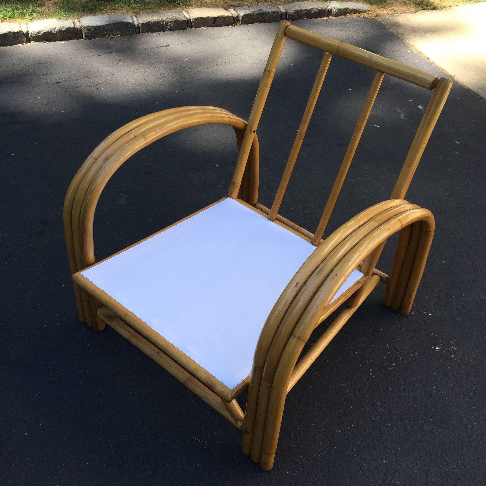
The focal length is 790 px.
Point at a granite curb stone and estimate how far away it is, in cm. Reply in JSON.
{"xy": [107, 25], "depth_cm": 390.1}
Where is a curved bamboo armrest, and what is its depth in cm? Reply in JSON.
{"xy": [317, 302], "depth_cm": 170.4}
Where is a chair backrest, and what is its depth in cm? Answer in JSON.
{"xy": [362, 120], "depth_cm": 218.5}
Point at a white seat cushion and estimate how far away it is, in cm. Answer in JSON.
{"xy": [208, 283], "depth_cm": 206.6}
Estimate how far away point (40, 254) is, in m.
2.606
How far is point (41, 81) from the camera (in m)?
3.514
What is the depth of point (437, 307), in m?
2.501
